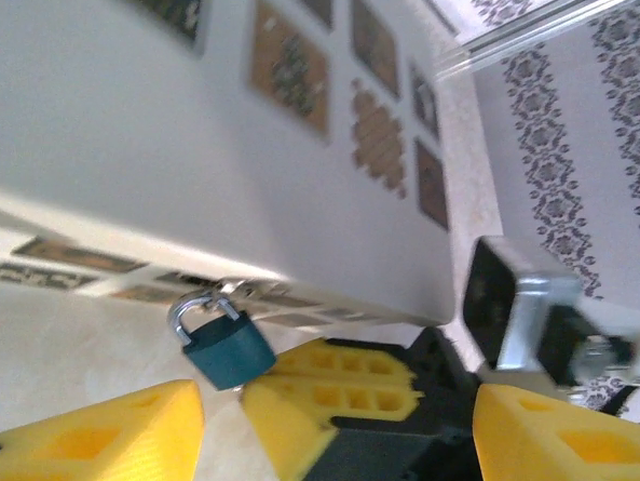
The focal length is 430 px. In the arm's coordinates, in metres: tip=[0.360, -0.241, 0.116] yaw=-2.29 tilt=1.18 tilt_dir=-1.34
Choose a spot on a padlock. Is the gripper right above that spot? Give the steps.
Padlock: pixel (228, 348)
Spot straight below the gripper: (278, 405)
Offset right in the image ≈ 0.012 m (measured in the arm's xy plane; from this camera angle, the point appears left of the landing spot)
Offset up in the image ≈ 0.018 m
Image right, in the arm's axes = (cos(yaw), sin(yaw)) = (cos(-2.29), sin(-2.29)) = (-0.659, -0.752)
Image up, in the arm's axes = (-sin(yaw), cos(yaw)) = (0.752, -0.659)
Move = offset right × image right + offset up × image up = 0.012 × (-0.659, -0.752) + 0.018 × (0.752, -0.659) = (0.006, -0.021) m
Goal = tip + move = (0.360, -0.241) + (0.006, -0.021) = (0.366, -0.262) m
Distance to move = √(0.006² + (-0.021)²) = 0.022 m
Lined up (within 0.02 m)? 0.022 ≥ 0.02, so no
